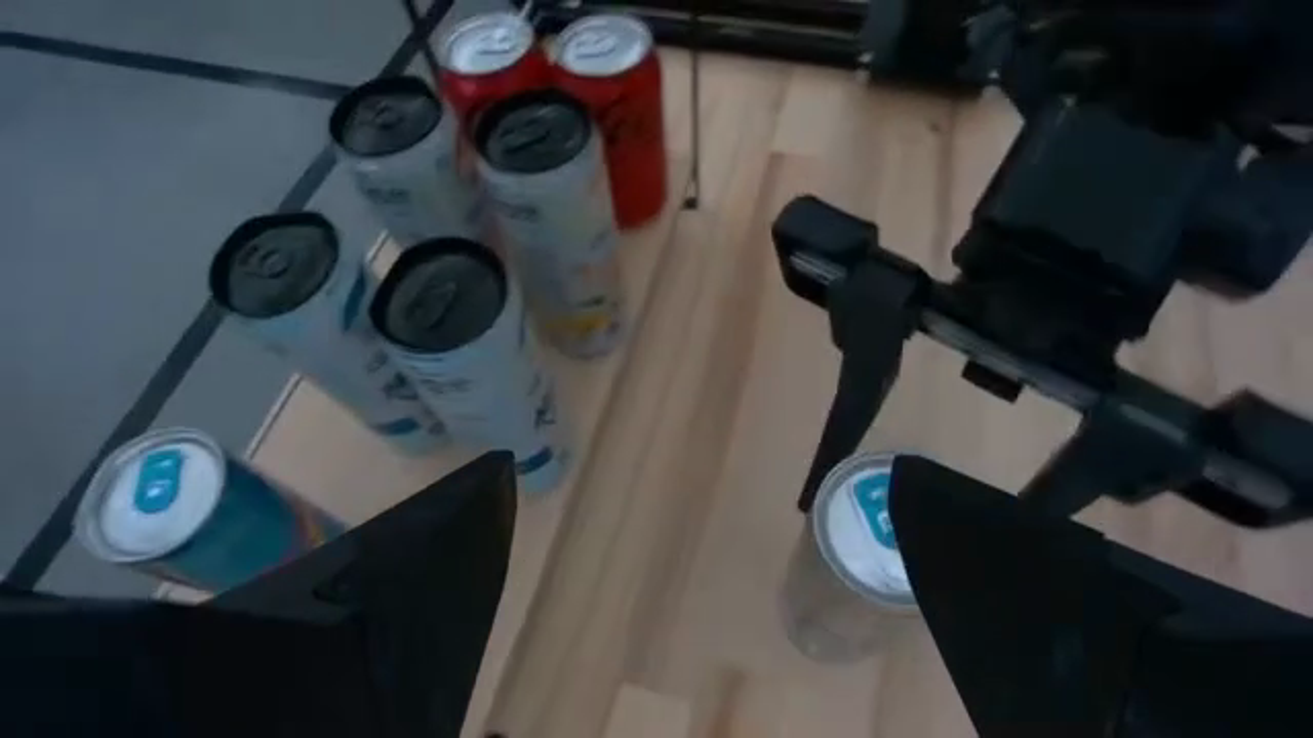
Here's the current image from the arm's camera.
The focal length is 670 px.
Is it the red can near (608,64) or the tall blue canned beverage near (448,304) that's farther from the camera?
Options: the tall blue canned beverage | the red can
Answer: the red can
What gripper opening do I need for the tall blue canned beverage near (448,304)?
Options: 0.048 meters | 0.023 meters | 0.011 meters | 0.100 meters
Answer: 0.048 meters
